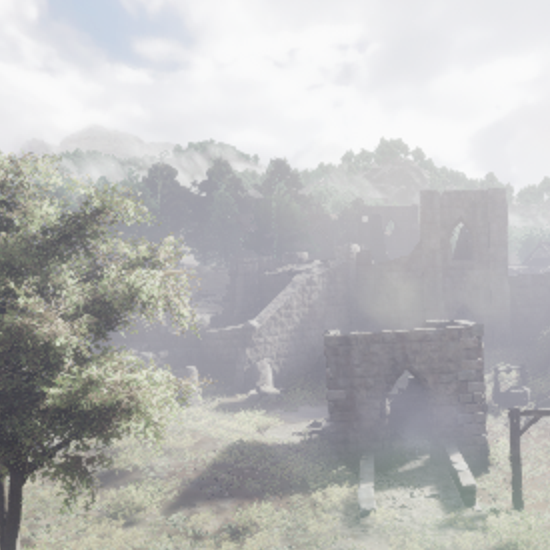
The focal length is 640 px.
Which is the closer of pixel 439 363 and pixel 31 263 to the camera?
pixel 31 263

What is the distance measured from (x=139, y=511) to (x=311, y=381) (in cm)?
1983

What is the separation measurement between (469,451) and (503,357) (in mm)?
17790

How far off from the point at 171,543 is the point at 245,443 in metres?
6.94

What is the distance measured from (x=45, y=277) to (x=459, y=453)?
14614 millimetres

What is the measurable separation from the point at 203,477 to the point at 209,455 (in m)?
1.95

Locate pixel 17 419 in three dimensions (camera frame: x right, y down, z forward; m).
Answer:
(-4.76, 2.88, 13.31)

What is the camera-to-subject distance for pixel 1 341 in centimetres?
1327

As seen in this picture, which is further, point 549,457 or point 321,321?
point 321,321

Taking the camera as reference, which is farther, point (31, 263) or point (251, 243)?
point (251, 243)

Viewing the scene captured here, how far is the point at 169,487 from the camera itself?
21353 mm

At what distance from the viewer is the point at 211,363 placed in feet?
132

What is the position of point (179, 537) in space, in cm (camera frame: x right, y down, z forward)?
(-258, 745, 1814)

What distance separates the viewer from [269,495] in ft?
64.8

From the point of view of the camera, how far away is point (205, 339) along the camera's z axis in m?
40.5

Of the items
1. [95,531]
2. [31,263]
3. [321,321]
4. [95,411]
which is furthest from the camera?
[321,321]

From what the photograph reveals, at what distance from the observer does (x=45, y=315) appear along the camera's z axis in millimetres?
13529

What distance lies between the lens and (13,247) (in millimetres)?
14737

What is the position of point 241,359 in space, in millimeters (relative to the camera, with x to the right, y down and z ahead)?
(-1640, 5006, 37318)

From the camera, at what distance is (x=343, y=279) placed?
144 feet

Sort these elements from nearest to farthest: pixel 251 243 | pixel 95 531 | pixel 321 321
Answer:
pixel 95 531, pixel 321 321, pixel 251 243

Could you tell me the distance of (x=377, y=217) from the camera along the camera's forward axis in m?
54.6

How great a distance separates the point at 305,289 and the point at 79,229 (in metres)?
26.5
